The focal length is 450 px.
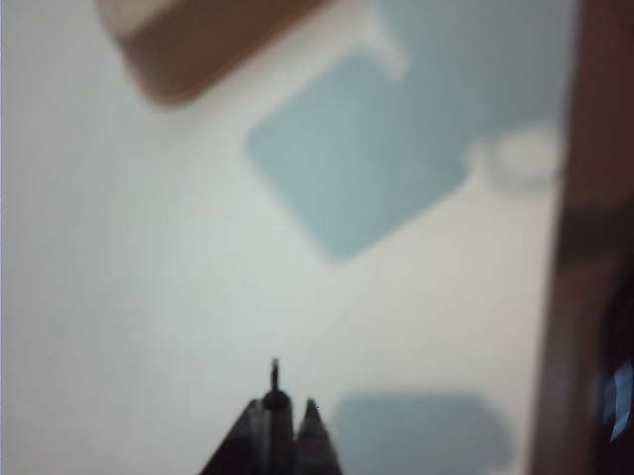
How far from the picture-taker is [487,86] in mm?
236

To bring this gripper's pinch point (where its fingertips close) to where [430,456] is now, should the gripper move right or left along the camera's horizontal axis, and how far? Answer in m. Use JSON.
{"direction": "right", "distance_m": 0.059}

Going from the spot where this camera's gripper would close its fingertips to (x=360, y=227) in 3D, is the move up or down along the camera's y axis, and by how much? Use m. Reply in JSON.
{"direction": "up", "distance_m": 0.044}

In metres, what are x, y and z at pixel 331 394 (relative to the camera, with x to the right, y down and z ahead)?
(0.003, 0.081, 0.235)

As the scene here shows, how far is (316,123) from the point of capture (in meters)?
0.270

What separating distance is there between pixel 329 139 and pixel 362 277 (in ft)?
0.279

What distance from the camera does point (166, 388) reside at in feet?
0.885

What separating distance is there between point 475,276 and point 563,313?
4.1cm

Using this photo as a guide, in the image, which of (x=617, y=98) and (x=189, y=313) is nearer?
(x=617, y=98)

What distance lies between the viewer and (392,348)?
0.229 meters

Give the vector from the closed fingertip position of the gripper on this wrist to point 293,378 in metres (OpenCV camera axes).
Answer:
(-0.008, 0.038, 0.149)

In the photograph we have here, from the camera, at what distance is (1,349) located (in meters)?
0.323

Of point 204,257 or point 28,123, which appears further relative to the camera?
point 28,123

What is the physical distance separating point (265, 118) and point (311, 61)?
0.045 meters

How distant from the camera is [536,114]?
0.738 feet

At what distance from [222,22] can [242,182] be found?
0.105 meters

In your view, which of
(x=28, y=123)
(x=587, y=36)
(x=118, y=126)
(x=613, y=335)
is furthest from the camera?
(x=28, y=123)

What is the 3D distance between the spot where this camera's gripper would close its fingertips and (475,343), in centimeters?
14.7

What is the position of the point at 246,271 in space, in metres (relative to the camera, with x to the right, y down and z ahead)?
(-0.047, 0.020, 0.268)

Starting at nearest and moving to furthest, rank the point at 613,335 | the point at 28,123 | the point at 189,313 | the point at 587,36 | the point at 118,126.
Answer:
the point at 613,335 → the point at 587,36 → the point at 189,313 → the point at 118,126 → the point at 28,123

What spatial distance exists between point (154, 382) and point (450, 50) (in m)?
0.257

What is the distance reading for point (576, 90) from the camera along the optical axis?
0.221 meters

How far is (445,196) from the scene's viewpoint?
235mm

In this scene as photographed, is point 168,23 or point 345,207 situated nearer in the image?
point 345,207

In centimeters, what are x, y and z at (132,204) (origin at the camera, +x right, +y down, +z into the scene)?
(-13.2, -2.4, 31.0)

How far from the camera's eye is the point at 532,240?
0.709 feet

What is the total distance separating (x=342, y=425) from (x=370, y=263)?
84mm
